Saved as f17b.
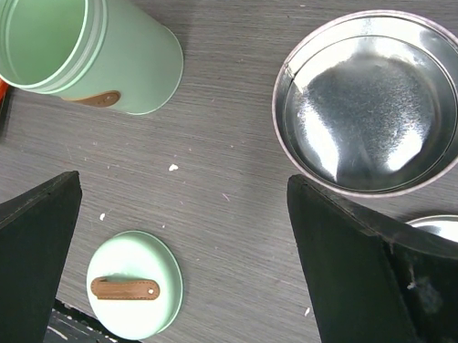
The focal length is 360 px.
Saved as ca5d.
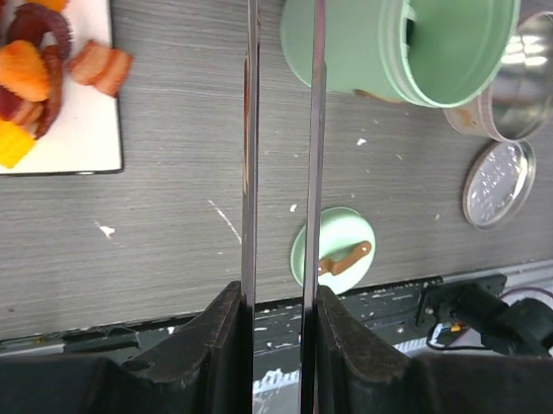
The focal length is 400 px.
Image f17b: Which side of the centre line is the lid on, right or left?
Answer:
left
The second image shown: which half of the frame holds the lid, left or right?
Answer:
right
